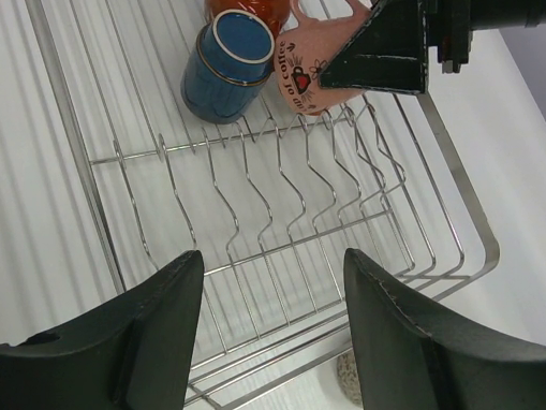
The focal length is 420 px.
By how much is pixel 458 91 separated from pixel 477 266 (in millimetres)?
258

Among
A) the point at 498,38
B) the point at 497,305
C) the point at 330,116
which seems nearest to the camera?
the point at 330,116

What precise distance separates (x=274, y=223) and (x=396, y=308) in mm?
301

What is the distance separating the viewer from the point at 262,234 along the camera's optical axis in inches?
15.06

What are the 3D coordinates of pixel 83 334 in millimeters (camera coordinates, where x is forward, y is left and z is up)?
(76, 35, -24)

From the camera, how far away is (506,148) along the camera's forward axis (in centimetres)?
61.4

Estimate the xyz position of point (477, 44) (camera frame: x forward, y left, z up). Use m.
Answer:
(0.672, -0.330, 0.258)

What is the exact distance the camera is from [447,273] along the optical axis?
44.1 cm

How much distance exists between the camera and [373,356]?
0.346 feet

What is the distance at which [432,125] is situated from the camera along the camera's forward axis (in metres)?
0.39

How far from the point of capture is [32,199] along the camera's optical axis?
31.1 centimetres

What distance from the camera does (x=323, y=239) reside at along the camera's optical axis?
412mm

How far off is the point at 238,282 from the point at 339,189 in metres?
0.15

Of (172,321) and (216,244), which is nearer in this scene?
(172,321)

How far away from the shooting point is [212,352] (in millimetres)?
338

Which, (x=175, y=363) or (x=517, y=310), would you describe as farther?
(x=517, y=310)

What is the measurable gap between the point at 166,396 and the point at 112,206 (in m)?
0.26

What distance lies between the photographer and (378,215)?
0.45 meters

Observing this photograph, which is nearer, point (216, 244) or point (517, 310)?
point (216, 244)

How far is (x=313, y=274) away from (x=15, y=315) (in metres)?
0.24

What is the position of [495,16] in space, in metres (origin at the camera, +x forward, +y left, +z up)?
(0.262, -0.139, 0.118)

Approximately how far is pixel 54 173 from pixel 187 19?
214mm

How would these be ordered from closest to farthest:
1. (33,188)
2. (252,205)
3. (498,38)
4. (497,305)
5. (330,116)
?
(33,188) → (252,205) → (330,116) → (497,305) → (498,38)
